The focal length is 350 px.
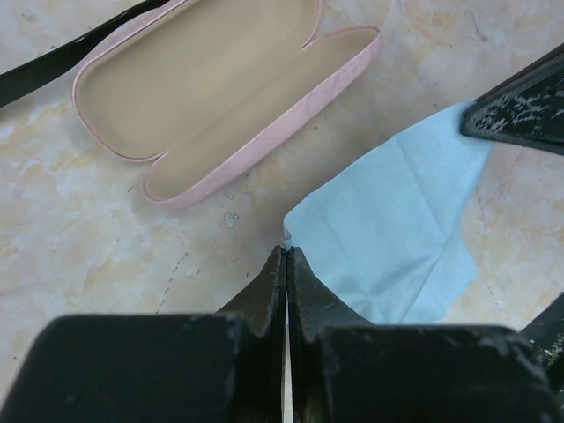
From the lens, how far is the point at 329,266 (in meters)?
0.165

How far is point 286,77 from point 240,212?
0.096 m

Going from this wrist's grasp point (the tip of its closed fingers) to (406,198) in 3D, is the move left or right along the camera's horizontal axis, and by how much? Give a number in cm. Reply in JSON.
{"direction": "right", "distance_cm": 5.8}

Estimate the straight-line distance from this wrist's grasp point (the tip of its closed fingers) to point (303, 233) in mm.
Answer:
13

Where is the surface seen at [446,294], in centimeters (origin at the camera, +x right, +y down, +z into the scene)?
(10.2, 5.3, 21.7)

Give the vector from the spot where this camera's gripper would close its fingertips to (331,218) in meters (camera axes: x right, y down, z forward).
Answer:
(0.020, -0.016, 0.013)

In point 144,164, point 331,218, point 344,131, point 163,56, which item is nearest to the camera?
point 331,218

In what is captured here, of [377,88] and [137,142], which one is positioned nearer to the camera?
[137,142]

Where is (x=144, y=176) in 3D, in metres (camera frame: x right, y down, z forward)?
(-0.085, -0.021, 0.205)

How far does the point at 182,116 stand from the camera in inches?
8.09

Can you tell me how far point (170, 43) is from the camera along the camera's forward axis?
0.603 ft

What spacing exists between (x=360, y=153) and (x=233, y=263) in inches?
4.28

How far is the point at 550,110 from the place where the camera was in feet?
0.453

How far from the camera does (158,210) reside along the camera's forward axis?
0.664 feet

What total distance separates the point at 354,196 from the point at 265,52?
12.5 cm

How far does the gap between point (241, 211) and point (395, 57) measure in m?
0.155

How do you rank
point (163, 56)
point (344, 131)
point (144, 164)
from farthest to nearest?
1. point (344, 131)
2. point (144, 164)
3. point (163, 56)

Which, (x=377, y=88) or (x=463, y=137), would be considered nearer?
(x=463, y=137)

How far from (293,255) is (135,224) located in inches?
4.45

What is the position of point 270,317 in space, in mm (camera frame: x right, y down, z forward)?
(-4, 23, 76)

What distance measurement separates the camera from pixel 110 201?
7.85 inches

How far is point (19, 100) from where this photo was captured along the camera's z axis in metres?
0.201

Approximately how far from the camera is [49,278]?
0.188 m

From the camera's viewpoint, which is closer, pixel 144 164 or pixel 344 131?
pixel 144 164

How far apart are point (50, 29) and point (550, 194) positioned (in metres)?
0.352

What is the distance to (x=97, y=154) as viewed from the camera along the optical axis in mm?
202

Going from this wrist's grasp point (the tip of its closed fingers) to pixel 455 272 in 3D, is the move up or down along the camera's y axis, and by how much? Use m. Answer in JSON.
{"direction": "down", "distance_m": 0.020}
